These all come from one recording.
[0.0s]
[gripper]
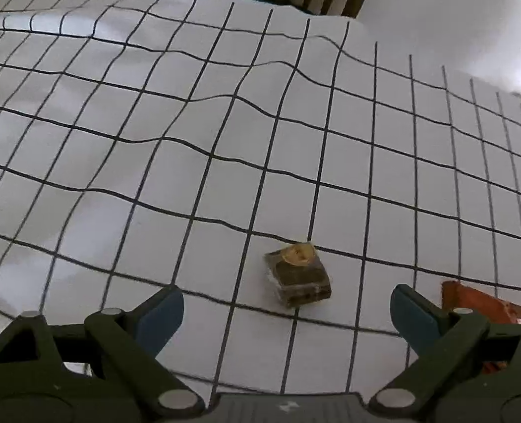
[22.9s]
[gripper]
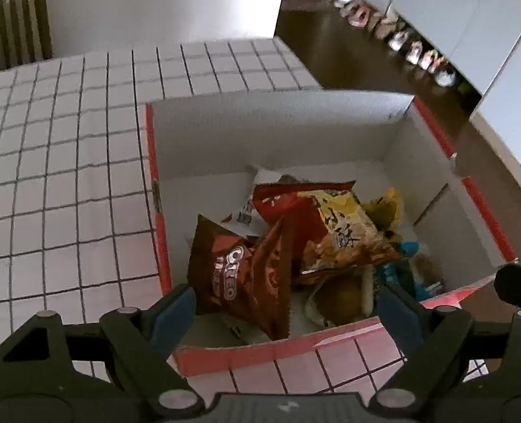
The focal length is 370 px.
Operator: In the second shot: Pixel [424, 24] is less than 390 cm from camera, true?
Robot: Yes
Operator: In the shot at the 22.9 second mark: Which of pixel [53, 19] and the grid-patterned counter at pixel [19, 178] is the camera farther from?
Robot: pixel [53, 19]
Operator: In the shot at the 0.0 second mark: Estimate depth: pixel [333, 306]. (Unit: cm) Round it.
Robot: 22
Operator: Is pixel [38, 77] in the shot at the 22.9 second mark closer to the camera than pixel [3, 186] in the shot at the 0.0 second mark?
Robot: No
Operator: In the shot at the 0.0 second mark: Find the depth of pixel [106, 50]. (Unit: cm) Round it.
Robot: 28
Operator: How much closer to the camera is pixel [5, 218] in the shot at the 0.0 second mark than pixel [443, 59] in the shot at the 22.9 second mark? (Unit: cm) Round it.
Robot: 174
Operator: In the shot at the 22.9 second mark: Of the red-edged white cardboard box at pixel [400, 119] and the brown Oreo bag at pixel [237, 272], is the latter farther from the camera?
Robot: No
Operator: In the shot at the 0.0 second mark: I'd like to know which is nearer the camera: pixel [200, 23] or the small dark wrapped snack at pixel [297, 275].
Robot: small dark wrapped snack at pixel [297, 275]
